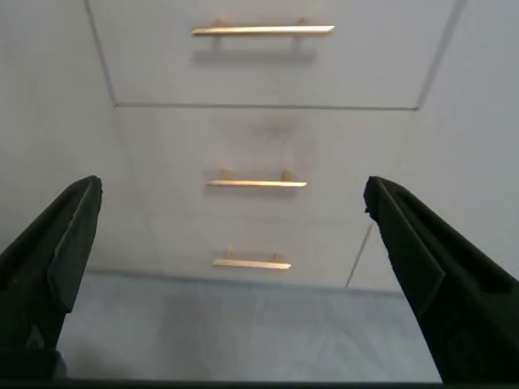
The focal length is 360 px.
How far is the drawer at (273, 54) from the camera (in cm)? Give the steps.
Real size: about 34.9 cm
Edge pixels: (104, 54), (434, 54)
Apparent size = 434 - 104 = 330 px
Depth = focal length * real size / apparent size = 360 * 34.9 / 330 = 38.1 cm
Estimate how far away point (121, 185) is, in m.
0.551
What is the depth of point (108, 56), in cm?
40.1
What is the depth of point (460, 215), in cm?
52.2
